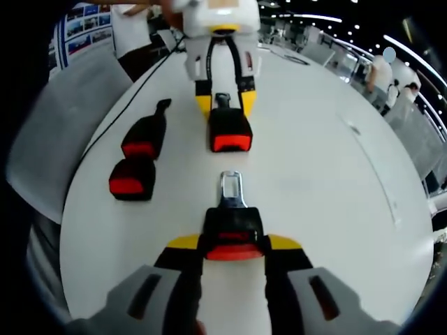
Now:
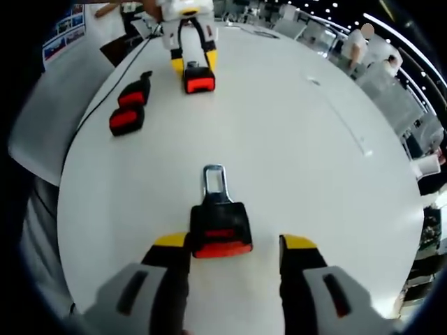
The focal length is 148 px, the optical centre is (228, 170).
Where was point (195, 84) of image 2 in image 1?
[225, 141]
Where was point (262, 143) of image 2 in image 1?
[300, 238]
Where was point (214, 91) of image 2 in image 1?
[248, 148]
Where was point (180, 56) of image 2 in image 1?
[208, 93]
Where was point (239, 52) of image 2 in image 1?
[275, 84]
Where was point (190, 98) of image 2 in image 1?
[216, 157]
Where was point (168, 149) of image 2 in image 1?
hidden
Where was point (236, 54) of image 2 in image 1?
[271, 87]
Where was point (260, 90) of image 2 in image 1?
[303, 149]
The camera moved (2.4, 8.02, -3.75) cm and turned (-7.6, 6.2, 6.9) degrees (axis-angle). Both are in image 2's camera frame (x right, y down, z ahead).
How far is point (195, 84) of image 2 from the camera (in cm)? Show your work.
Match in image 1: (225, 141)
Lens distortion: too large to triangulate
Depth ≈ 19.8 cm
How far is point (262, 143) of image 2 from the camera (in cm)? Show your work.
Match in image 1: (300, 238)
Lens distortion: too large to triangulate
Depth ≈ 18.4 cm
